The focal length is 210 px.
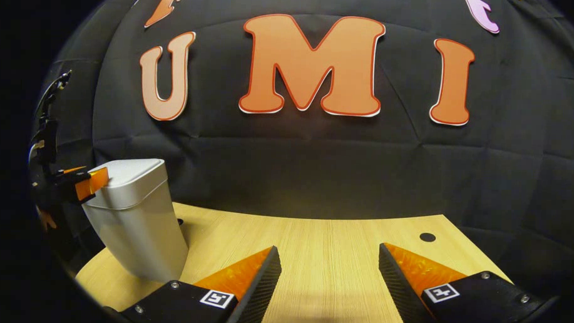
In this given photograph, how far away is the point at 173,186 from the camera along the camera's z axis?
747mm

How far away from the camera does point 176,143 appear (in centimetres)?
67.2

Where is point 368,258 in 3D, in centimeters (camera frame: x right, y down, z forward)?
(21.9, 32.0, 48.3)

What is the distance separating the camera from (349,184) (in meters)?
0.633

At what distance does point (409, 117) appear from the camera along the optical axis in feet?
1.745

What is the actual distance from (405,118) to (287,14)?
0.519m

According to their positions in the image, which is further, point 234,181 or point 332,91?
point 234,181

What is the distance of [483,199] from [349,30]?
3.225 feet

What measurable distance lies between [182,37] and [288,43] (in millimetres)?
403

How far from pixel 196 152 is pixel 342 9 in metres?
0.716

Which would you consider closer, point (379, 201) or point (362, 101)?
point (362, 101)

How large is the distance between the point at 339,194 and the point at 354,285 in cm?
34.2

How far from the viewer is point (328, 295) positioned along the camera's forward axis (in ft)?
1.201

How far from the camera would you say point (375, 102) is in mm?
526

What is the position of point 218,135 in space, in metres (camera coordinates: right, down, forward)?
(-0.224, -0.093, 0.629)

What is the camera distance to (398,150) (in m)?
0.574

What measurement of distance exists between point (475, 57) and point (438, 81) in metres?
0.254

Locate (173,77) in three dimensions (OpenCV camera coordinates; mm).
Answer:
(-415, -322, 574)

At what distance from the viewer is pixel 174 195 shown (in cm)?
76.4

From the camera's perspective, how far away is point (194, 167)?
27.25 inches

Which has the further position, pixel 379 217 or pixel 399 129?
pixel 379 217
